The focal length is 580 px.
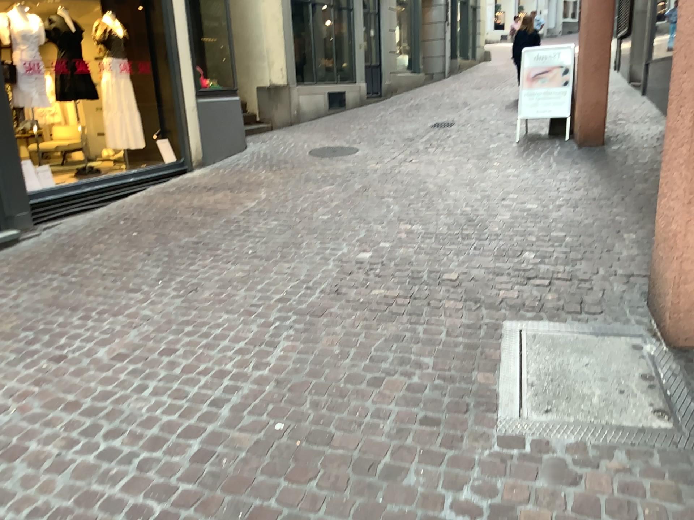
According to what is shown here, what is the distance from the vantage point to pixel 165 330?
3.34m

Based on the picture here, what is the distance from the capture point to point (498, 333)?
298 cm

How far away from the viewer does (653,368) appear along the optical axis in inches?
100

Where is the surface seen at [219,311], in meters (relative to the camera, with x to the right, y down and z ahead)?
(-0.75, 0.31, 3.53)

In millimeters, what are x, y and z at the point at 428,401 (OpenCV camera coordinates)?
(372, 600, 2455)

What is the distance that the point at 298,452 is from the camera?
2197 millimetres

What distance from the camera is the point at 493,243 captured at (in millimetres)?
4180

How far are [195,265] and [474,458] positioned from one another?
9.40ft

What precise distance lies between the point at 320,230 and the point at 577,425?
3.05m

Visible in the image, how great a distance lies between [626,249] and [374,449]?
258 cm

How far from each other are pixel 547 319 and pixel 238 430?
5.66 ft

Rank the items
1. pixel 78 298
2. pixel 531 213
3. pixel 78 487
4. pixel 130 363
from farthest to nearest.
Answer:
pixel 531 213
pixel 78 298
pixel 130 363
pixel 78 487

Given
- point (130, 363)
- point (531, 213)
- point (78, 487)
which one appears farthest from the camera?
point (531, 213)

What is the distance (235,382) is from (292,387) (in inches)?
11.5

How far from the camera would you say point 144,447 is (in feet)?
7.60

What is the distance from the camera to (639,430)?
216 centimetres

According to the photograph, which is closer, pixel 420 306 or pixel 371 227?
pixel 420 306

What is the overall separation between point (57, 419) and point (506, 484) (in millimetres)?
1916

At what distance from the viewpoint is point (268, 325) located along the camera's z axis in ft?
10.8

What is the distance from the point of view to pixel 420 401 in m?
2.46

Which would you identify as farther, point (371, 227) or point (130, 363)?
point (371, 227)

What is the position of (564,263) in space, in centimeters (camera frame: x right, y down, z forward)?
(145, 2, 374)
